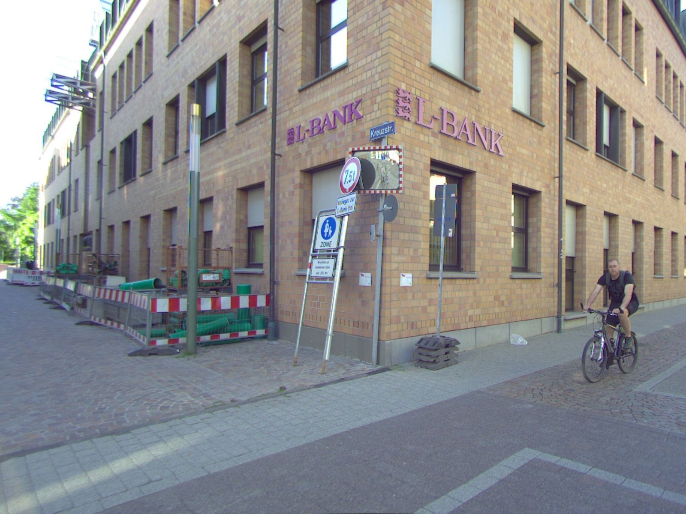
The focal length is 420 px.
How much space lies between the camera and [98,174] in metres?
25.5

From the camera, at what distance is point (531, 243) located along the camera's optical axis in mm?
10635

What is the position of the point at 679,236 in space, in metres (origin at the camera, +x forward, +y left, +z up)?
(20.75, -17.46, 1.03)

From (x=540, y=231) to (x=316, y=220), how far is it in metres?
6.49

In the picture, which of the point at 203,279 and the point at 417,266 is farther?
the point at 203,279

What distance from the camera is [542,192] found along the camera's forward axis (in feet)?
34.8

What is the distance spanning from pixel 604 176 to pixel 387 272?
10.8m

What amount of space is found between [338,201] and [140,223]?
1427 centimetres

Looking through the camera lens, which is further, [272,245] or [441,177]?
[272,245]

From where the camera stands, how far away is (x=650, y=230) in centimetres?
1719

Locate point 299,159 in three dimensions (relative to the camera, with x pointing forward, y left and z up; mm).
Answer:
(9013, 916, 1985)

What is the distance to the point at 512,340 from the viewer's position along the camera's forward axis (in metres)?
9.31

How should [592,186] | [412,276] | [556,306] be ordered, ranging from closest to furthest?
[412,276], [556,306], [592,186]

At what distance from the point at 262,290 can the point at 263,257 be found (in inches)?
30.9

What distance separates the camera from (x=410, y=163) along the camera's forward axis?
22.9 feet

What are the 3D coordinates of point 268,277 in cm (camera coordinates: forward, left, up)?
(939, 162, -43)

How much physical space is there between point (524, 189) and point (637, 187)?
28.9 feet

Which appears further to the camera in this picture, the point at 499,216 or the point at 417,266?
the point at 499,216

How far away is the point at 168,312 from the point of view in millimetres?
9658

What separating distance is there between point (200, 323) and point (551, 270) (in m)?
8.77

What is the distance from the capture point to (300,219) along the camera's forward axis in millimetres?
9031

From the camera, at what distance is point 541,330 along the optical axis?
1051cm

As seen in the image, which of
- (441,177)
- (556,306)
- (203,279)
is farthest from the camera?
(556,306)
